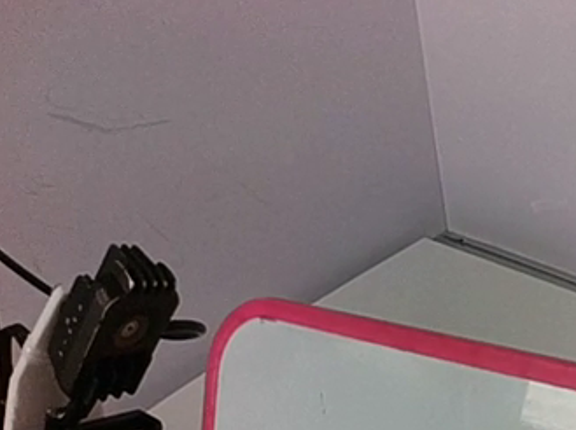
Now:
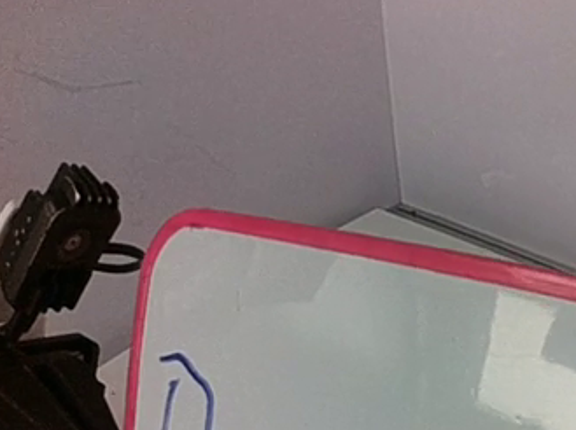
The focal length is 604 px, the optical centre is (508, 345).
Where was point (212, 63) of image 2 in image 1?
[248, 99]
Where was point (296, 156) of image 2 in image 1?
[339, 189]
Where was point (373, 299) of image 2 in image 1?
[480, 410]
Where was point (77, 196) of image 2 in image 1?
[131, 282]
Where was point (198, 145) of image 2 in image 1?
[238, 183]
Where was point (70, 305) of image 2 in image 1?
[131, 389]
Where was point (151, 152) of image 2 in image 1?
[190, 193]
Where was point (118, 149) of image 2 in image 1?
[156, 191]
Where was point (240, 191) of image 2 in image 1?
[283, 227]
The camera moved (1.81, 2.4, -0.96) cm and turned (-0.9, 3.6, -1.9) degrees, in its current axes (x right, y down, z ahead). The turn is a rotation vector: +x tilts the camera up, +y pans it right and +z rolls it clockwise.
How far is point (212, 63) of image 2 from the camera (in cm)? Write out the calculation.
Match in image 1: (248, 99)
Lens distortion: too large to triangulate
Depth by eye ≈ 51.4 cm
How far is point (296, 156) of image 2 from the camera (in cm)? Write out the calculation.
Match in image 1: (339, 189)
Lens distortion: too large to triangulate
Depth by eye ≈ 64.4 cm
